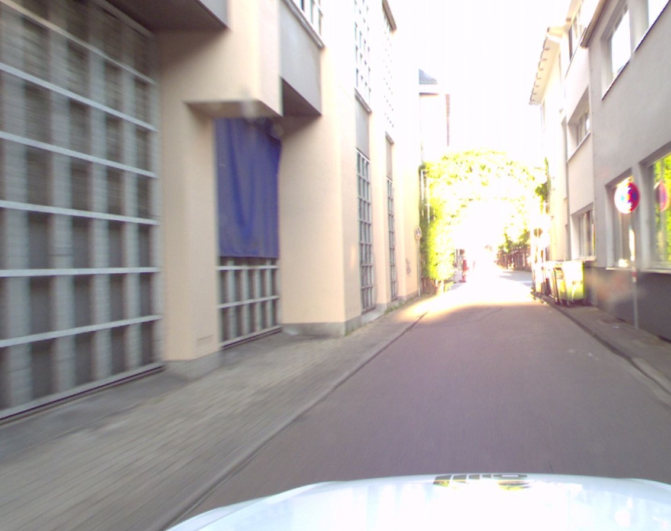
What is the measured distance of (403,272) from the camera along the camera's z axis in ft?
70.8

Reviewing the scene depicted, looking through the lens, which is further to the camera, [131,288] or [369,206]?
[369,206]

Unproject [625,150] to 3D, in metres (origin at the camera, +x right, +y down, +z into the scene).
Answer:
(5.94, -2.33, 10.70)

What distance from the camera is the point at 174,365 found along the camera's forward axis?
7.98 m

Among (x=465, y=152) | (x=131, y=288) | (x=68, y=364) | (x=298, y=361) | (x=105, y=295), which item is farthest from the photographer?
(x=465, y=152)

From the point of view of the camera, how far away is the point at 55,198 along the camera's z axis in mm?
6851

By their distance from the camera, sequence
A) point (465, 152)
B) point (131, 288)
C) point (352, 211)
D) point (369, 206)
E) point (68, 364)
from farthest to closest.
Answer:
point (465, 152) > point (369, 206) > point (352, 211) > point (131, 288) > point (68, 364)

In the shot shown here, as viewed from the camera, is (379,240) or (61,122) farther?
(379,240)

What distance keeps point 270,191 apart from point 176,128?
3.88 meters

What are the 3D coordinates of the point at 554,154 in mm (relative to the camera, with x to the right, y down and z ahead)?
(9497, -4742, 23311)

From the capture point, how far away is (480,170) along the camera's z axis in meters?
26.6

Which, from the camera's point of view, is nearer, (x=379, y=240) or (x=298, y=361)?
(x=298, y=361)

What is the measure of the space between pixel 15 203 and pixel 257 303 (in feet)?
18.6

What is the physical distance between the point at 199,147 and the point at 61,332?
3.18 meters

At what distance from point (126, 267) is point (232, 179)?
125 inches

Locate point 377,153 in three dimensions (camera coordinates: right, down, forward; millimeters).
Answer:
(1401, -3314, 17303)

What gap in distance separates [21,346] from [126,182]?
2.40 metres

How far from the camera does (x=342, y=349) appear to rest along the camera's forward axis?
399 inches

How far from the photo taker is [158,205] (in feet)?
27.0

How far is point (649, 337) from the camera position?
912cm

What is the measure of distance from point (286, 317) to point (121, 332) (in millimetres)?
5205

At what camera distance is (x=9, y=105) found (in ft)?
19.9

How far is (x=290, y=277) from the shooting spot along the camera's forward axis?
12.6m
